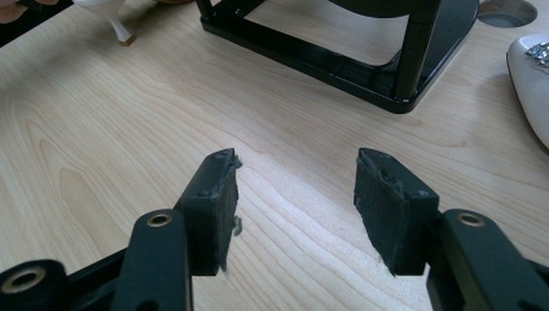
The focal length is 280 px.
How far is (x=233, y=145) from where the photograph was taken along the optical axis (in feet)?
0.79

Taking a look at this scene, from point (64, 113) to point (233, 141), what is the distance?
0.21 meters

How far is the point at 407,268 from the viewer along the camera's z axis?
0.251 ft

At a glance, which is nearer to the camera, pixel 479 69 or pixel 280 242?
pixel 280 242

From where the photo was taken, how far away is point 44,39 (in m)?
0.41

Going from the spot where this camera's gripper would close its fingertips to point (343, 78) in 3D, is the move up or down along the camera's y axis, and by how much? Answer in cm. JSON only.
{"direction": "up", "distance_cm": 7.4}

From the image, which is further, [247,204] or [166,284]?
[247,204]

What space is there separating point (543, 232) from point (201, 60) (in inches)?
12.65

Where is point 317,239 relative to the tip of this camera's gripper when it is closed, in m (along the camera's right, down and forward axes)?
(0.020, 0.049, 0.074)

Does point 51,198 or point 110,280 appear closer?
point 110,280

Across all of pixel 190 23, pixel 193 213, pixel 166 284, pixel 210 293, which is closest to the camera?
pixel 166 284

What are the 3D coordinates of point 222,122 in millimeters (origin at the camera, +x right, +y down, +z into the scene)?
(-48, -30, 259)

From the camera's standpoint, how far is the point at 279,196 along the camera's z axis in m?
0.21

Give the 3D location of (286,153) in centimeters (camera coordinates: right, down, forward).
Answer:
(1.0, -0.1, 22.7)

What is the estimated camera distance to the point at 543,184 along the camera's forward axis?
179 millimetres

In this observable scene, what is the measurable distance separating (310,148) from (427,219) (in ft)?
0.51

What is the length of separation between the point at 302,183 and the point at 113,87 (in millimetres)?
252

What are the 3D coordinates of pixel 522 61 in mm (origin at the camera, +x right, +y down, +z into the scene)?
(177, -67, 199)

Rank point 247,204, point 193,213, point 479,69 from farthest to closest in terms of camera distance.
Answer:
point 479,69, point 247,204, point 193,213

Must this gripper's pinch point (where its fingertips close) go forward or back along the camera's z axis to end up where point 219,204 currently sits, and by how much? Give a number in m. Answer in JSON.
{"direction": "back", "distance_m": 0.038}

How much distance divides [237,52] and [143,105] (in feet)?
0.38

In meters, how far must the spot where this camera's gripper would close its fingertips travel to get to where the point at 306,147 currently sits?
0.12

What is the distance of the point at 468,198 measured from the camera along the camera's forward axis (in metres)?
0.18

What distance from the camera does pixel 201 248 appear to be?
0.241 feet

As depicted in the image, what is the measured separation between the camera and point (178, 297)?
4.8 centimetres

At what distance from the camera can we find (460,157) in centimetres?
19.9

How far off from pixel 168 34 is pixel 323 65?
0.711 ft
